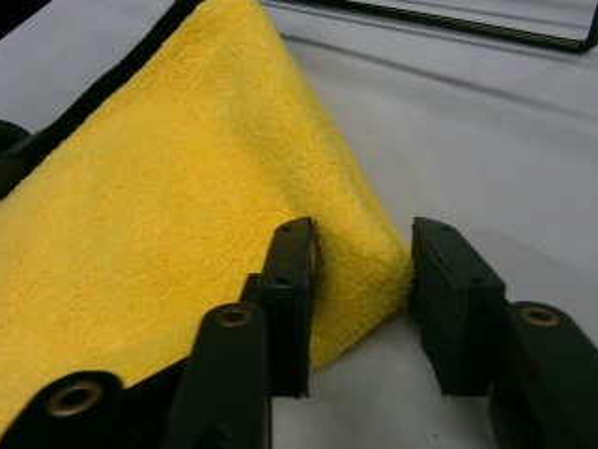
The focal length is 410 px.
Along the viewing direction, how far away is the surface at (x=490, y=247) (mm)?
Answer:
The camera is separated from the surface at (x=490, y=247) by 112mm.
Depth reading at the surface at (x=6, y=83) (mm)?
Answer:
The surface at (x=6, y=83) is at a depth of 275mm.
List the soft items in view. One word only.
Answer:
Towel
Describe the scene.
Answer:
A fluffy yellow towel with a dark edge lies on a pale, smooth surface. A black gripper is positioned around one corner of it. Part of a thin black wire or rod frame is visible at the top right.
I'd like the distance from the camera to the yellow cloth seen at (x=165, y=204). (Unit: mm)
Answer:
The yellow cloth seen at (x=165, y=204) is at a depth of 148mm.
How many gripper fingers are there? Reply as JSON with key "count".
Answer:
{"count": 2}
